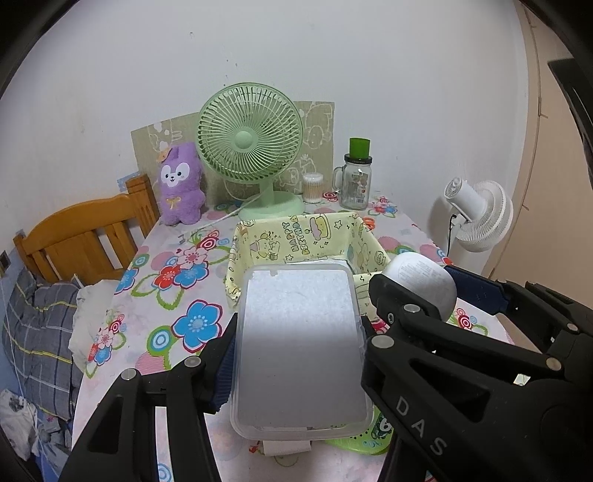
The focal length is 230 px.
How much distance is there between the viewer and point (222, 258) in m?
0.435

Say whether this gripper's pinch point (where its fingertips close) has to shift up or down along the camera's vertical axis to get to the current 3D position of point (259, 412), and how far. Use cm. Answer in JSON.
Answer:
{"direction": "down", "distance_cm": 2.4}

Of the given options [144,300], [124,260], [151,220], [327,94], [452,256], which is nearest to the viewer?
[144,300]

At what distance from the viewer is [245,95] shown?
12.90 inches

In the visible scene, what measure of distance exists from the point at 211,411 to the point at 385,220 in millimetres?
563

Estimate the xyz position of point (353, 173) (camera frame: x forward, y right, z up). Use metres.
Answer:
(0.531, 0.136, 0.213)

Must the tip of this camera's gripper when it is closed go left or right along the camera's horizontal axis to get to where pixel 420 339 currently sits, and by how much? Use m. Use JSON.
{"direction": "right", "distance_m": 0.044}

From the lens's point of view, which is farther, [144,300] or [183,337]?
[144,300]

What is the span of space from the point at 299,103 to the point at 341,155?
20.5cm

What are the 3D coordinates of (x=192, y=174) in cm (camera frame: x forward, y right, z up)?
(51.4, -27.3, 21.9)

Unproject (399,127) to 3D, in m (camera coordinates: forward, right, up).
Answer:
(0.592, 0.325, 0.424)

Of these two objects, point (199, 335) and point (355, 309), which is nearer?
point (355, 309)

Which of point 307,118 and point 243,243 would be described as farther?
point 307,118

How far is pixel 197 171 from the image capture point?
20.54 inches

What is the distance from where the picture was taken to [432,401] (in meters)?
0.039

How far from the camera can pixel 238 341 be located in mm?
90

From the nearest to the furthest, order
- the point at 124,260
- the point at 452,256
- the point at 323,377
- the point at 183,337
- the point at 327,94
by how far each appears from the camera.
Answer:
the point at 323,377 < the point at 183,337 < the point at 327,94 < the point at 124,260 < the point at 452,256

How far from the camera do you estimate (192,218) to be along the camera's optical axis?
1.807 feet

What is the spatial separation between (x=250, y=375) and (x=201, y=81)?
0.665m

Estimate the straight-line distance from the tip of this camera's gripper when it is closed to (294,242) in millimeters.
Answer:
252

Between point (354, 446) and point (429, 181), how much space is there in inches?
33.83

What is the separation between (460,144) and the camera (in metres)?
0.640

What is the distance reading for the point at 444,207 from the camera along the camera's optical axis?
81.2cm

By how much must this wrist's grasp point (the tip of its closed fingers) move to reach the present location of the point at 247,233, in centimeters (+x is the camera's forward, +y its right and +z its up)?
(22.3, -8.1, 7.5)

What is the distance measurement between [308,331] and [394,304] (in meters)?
0.040

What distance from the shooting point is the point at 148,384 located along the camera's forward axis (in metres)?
0.060

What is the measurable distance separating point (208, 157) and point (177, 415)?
1.539ft
